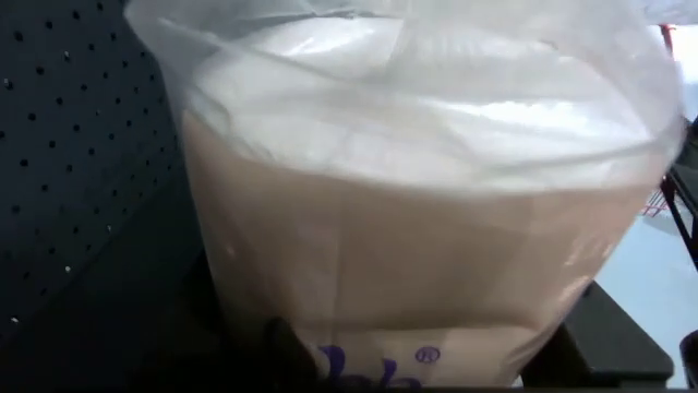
Let me know the depth of the point at <20, 35>. (Unit: millimeters)
approx. 266 mm
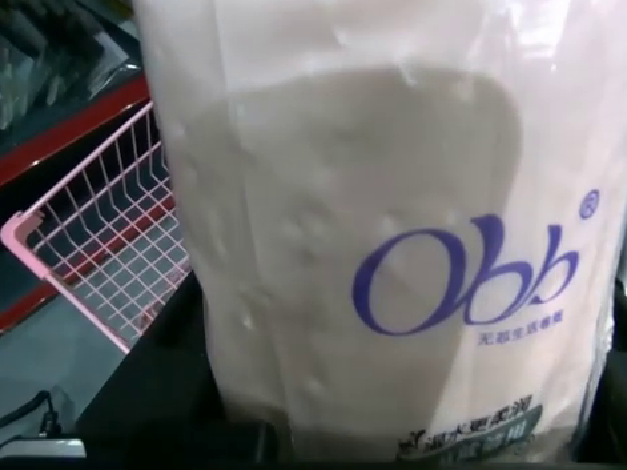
Let me know the depth of the point at <121, 313>. (Unit: millimeters)
approx. 1195 mm
